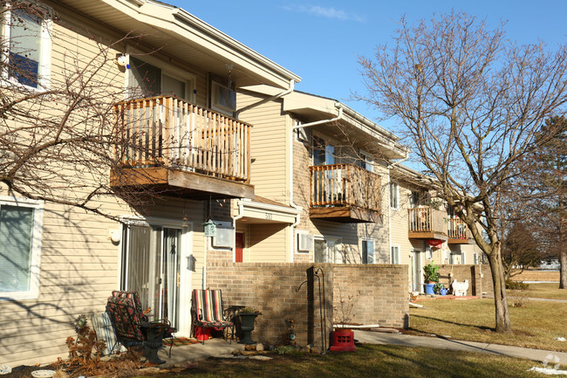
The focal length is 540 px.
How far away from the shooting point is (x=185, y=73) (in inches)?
436

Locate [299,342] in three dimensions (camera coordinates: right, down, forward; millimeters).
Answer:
(287, 2731, 9633)

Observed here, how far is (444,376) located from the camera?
7648mm

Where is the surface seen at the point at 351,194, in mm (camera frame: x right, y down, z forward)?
(1980, 151, 15656)

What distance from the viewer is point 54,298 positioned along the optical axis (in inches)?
311

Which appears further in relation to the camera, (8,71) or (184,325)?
(184,325)

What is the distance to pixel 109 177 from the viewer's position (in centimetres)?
871

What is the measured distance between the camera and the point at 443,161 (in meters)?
12.2

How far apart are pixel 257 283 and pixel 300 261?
180 inches

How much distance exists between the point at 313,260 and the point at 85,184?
340 inches

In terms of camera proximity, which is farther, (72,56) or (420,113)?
(420,113)

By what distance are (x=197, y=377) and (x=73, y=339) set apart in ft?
7.04

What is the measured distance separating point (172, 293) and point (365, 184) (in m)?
7.95

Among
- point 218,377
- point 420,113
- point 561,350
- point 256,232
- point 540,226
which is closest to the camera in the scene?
point 218,377

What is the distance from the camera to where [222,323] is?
382 inches

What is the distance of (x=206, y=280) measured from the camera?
36.1ft

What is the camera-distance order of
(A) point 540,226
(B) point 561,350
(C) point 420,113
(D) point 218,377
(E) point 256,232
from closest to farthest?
(D) point 218,377 → (B) point 561,350 → (C) point 420,113 → (E) point 256,232 → (A) point 540,226

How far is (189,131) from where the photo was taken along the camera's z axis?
29.6 feet

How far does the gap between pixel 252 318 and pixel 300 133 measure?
6923 millimetres

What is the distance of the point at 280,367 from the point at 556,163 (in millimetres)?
10310

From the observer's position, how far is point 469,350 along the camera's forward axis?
32.7 ft

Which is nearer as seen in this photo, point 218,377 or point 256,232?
point 218,377

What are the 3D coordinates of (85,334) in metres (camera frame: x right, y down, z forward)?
(-2.96, 2.17, 8.08)
